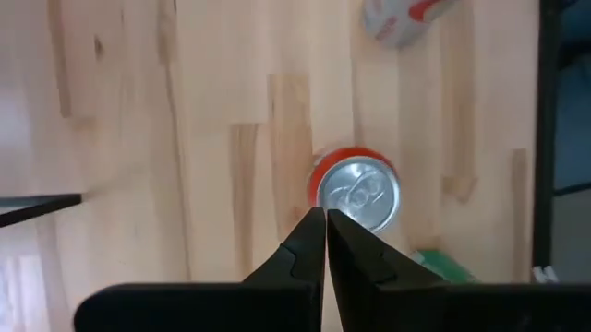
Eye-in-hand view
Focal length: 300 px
(1) Please tell me the depth of the point at (x=369, y=86) as seen from the camera. [centimetres] Roughly is fine.
Solution: approximately 30 cm
(2) how far away is the point at (x=90, y=247) from the camera in this shot
[centimetres] Roughly is fine.
Solution: approximately 32 cm
(3) Camera distance of the point at (x=22, y=273)? [centimetres] Roughly is fine.
Solution: approximately 33 cm
(4) Not the pixel distance, the real one: how far is the point at (x=475, y=163) from the point at (x=542, y=24)? [centimetres] Roughly is fine.
Solution: approximately 15 cm
(5) Please tell me the depth of the point at (x=85, y=256) as seen from the camera. [centimetres] Roughly is fine.
Solution: approximately 33 cm
(6) I'd like the distance from the camera to the point at (x=542, y=24). [centimetres] Roughly is fine.
Solution: approximately 30 cm
(7) I need to know if the point at (x=475, y=163) is closer than 75 cm to the camera. True or false?
Solution: true
